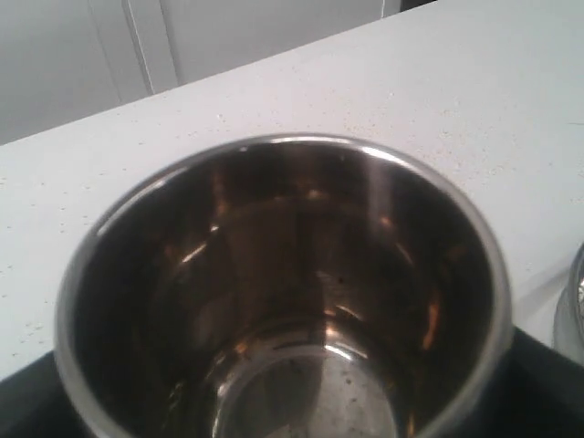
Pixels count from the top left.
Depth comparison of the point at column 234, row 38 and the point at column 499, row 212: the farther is the point at column 234, row 38.
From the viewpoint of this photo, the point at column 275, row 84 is 0.47 metres away.
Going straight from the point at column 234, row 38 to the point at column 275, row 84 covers 0.53 metres.
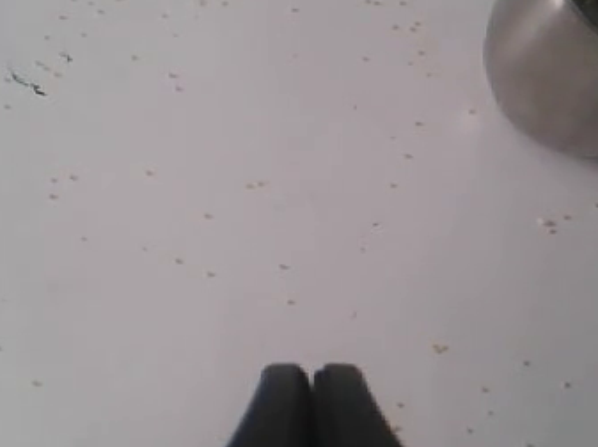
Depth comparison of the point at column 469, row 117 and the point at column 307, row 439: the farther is the point at column 469, row 117.
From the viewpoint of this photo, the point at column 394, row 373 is 0.28 metres away.
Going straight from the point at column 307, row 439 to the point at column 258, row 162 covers 0.21 metres.
